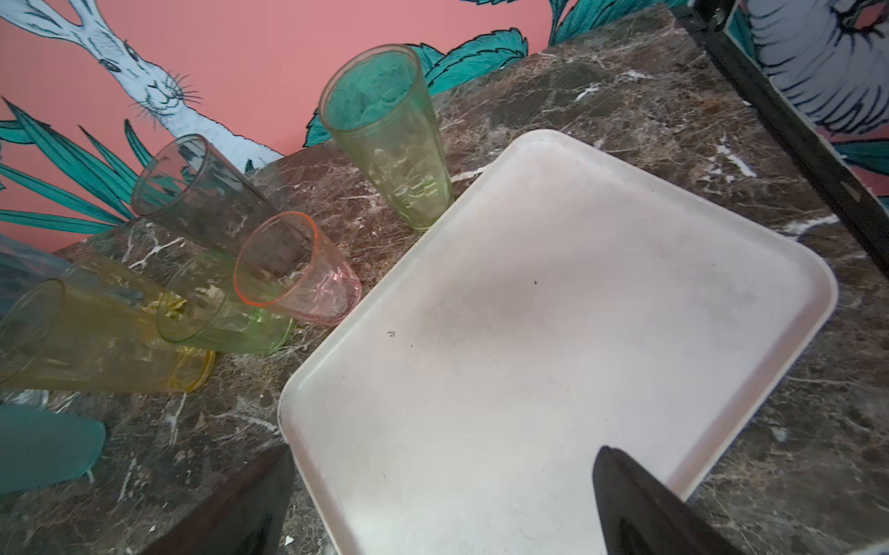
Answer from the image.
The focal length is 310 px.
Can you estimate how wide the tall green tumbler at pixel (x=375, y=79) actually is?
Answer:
About 7.2 cm across.
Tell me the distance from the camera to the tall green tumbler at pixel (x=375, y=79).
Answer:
It's roughly 25.9 cm from the lens.
